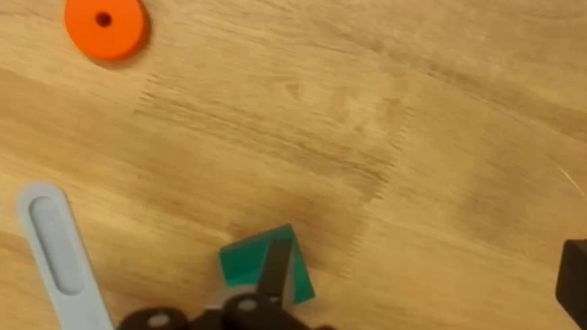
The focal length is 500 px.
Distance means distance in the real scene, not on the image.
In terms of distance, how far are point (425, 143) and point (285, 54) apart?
8.9cm

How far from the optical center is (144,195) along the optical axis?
0.262 meters

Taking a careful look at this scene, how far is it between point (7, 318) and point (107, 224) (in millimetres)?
70

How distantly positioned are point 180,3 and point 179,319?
0.190 meters

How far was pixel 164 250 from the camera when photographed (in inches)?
10.42

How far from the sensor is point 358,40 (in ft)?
0.869

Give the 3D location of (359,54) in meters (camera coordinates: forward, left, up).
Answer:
(0.265, -0.035, 0.058)

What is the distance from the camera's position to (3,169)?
0.843ft

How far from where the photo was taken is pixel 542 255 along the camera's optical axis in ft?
0.921

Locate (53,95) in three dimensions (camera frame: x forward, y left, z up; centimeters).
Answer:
(25.6, 11.7, 3.3)

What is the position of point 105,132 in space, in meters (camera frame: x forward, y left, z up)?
(0.259, 0.094, 0.016)

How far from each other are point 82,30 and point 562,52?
9.87 inches

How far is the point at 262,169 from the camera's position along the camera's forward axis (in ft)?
0.871

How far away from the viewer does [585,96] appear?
276 millimetres

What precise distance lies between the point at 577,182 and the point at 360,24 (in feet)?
0.512

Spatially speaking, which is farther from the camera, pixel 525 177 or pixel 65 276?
pixel 525 177

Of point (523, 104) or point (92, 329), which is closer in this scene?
point (92, 329)

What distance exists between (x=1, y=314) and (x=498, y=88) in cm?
28.9

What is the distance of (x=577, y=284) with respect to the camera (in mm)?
141

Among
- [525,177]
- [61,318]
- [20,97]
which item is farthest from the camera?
[525,177]

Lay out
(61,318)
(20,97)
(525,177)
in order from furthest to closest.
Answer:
(525,177), (20,97), (61,318)

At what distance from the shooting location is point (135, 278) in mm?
264

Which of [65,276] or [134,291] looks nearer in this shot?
[65,276]
